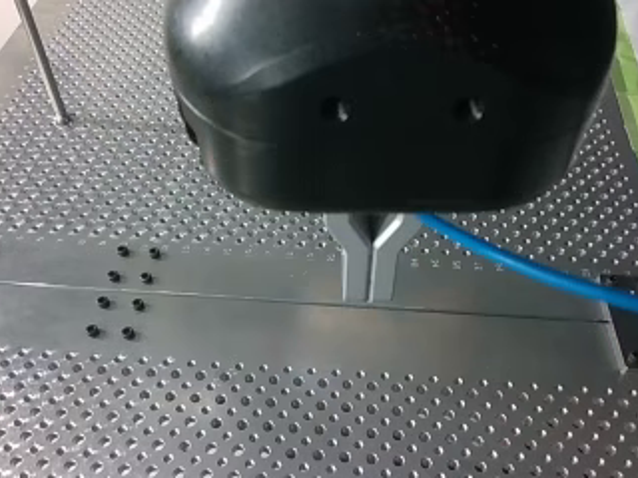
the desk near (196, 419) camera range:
18.3in
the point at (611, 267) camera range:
22.6in
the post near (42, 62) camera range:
25.8in
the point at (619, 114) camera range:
28.9in
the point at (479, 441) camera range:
18.1in
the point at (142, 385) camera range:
19.0in
